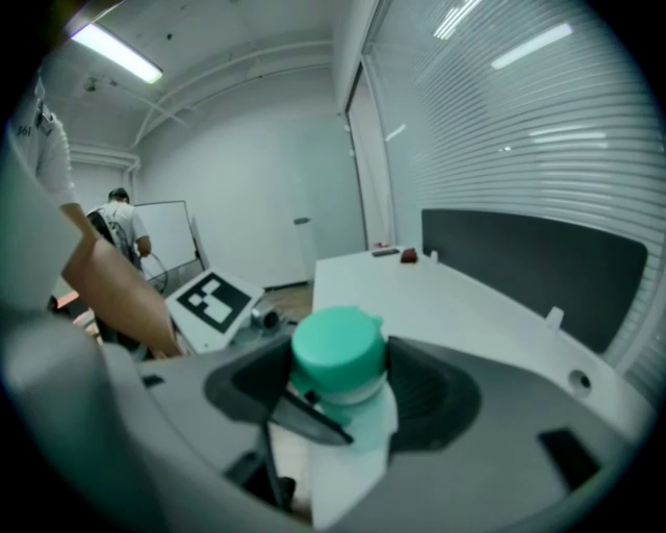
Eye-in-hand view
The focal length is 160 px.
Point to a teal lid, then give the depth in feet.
(x=336, y=350), 0.2 feet
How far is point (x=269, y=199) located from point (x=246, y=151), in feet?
Estimated: 2.7 feet.
